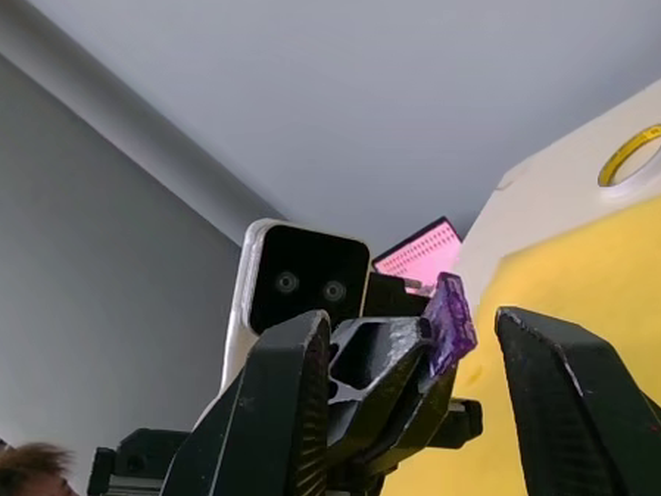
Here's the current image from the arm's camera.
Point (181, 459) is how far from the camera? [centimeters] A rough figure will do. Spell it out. seven centimetres
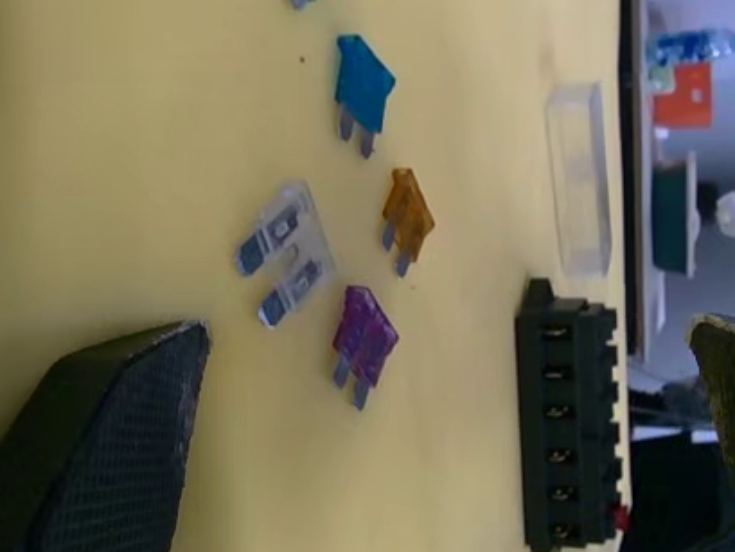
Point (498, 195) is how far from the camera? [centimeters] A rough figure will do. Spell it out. twenty-five centimetres
